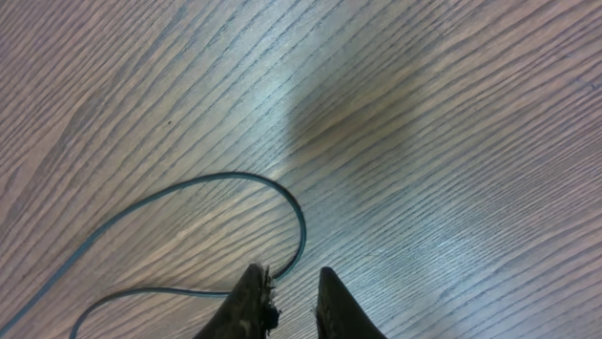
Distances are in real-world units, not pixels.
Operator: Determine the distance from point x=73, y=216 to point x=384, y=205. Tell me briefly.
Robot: Around 251 millimeters.
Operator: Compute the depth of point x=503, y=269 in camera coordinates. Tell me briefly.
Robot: I'd say 241 millimeters.
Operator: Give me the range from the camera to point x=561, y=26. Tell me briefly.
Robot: Roughly 192 millimeters.
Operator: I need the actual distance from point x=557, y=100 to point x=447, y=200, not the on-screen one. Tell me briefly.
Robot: About 95 millimeters apart.
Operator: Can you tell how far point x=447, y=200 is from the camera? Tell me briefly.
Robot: Point x=447, y=200 sits about 228 millimeters away.
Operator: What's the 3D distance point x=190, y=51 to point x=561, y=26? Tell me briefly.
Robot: Estimated: 238 millimeters.
